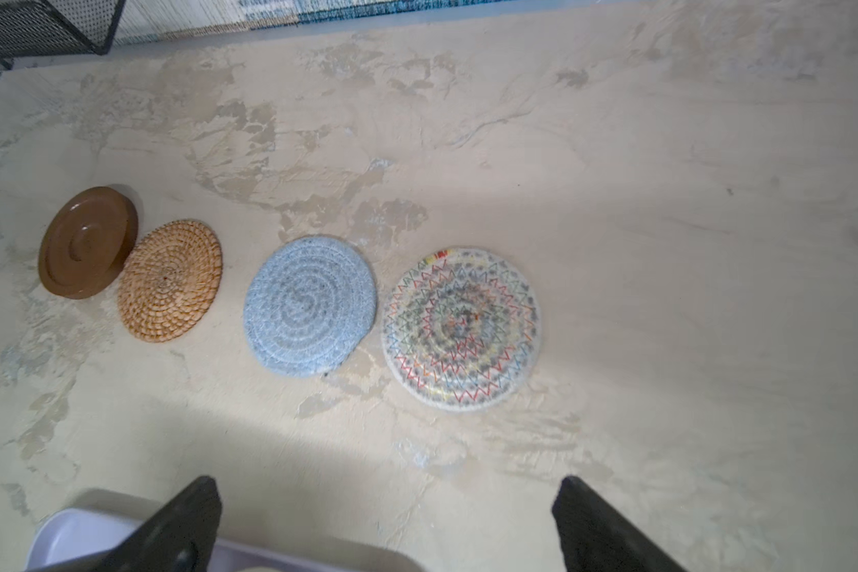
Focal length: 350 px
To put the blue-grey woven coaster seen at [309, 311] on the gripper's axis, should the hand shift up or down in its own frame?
down
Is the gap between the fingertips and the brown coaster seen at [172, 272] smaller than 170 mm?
no
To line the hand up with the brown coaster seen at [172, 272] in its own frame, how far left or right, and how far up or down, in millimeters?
left by 188 mm, then down by 29 mm
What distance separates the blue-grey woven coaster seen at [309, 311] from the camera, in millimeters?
265 mm
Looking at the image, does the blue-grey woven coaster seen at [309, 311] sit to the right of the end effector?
no
